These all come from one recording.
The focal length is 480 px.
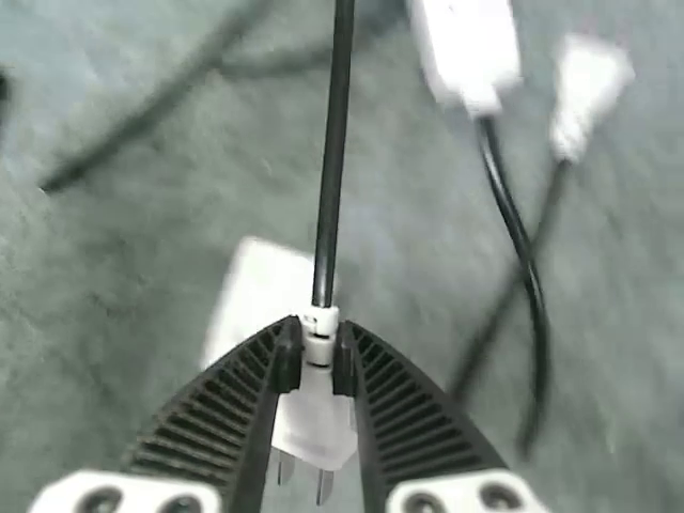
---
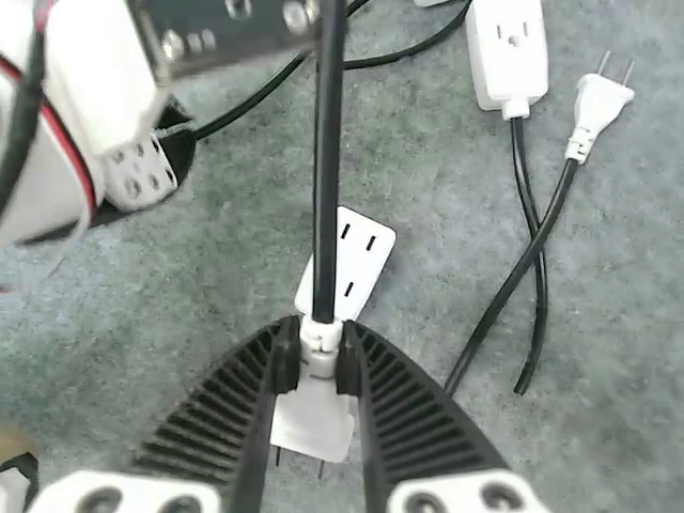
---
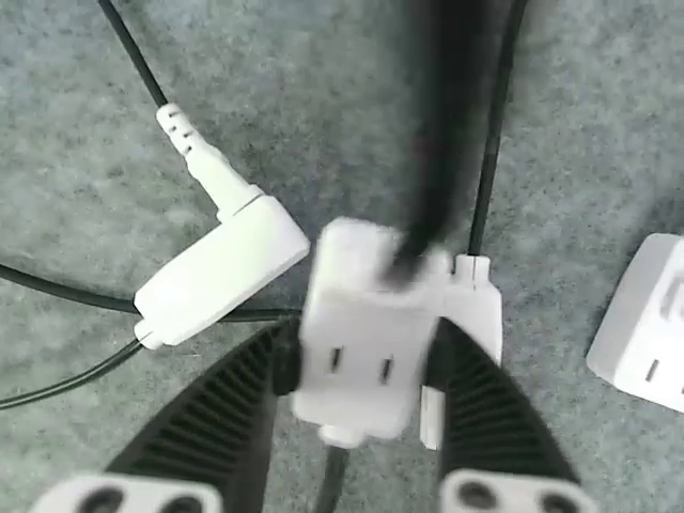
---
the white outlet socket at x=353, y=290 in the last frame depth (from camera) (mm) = 116
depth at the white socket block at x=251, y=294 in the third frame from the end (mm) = 167
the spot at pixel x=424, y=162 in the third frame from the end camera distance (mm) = 193
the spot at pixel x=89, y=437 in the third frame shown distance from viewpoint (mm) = 176
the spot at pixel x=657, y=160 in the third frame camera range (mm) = 150
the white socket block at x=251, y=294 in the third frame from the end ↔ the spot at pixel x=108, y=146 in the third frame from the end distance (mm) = 90
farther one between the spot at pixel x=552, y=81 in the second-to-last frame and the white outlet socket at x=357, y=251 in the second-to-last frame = spot at pixel x=552, y=81 in the second-to-last frame
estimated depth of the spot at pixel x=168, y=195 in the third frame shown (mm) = 162
